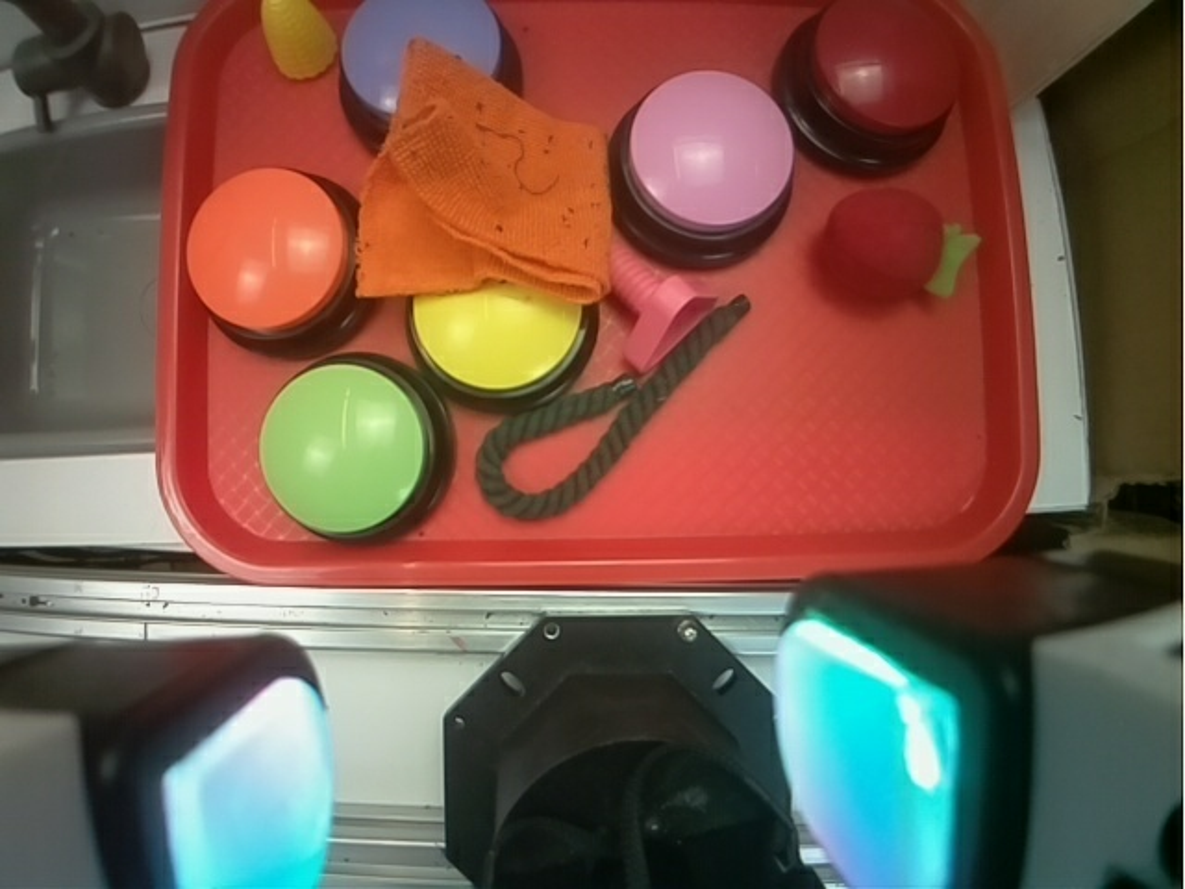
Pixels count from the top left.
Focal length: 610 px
Operator: Horizontally in the camera view, the space between the purple button seen at <386, 41> and the pink button seen at <708, 149> lies on which side of the pink button seen at <708, 149>, left or right?
Robot: left
Operator: To lose sight of the purple button seen at <386, 41> as quickly as possible by panning, which way should the camera go, right or left?
Robot: right
Operator: After a vertical flip (top swapped with bottom), which half of the image would the part of the red tray seen at <871, 463> be in, left or right?
Robot: right
Operator: If a hook dragged the orange button seen at <269, 250> horizontally until it lined up with the picture's centre, would it move left or right?
Robot: right
Operator: A caption banner slides in from one edge of the photo. From which edge, bottom or top, must it come to cover the orange button seen at <269, 250> before the purple button seen at <386, 41>?
Robot: bottom
Operator: To help someone find the orange button seen at <269, 250>, should I tell them to look left of the yellow button seen at <500, 338> in the image?
Robot: yes
